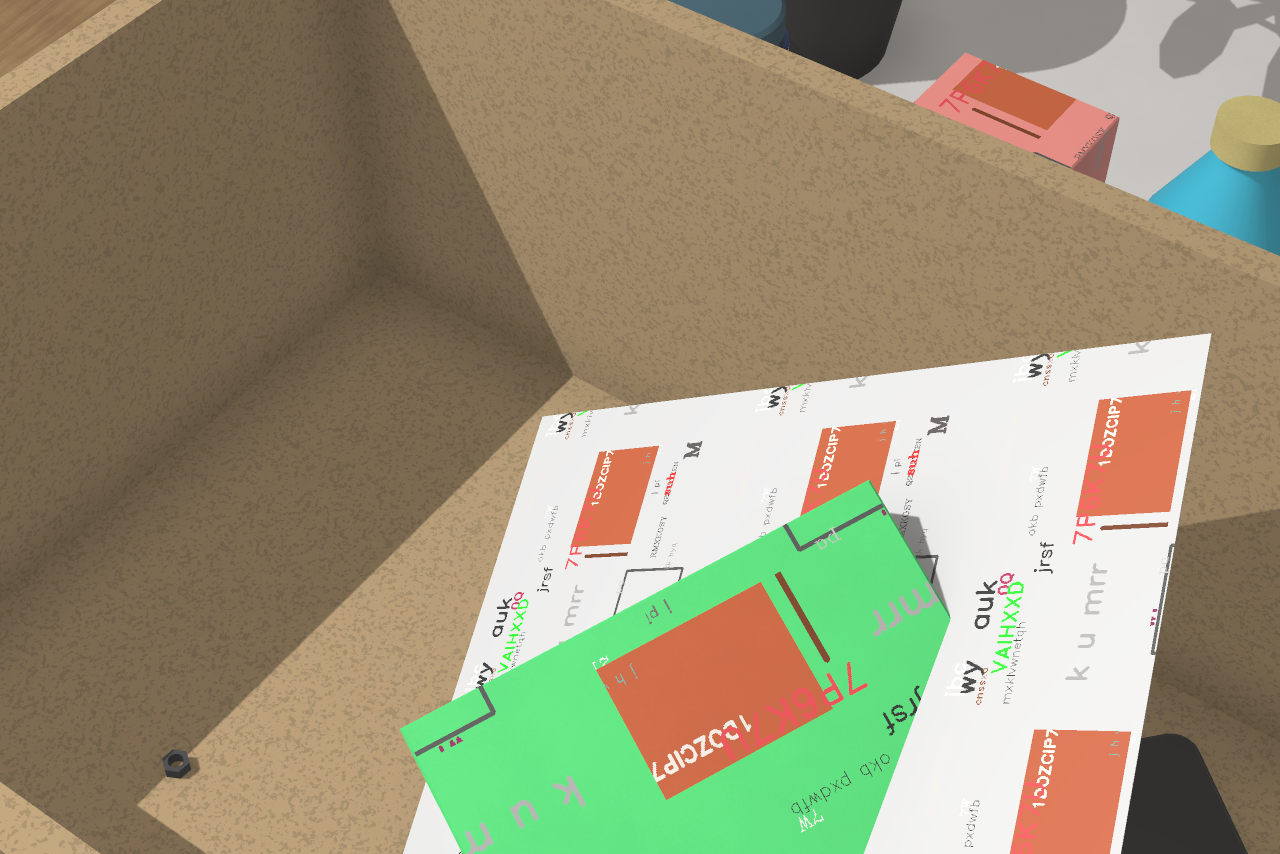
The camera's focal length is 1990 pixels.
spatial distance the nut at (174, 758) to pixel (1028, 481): 0.357 m.
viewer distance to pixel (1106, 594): 0.595 m.
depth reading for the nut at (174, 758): 0.780 m.
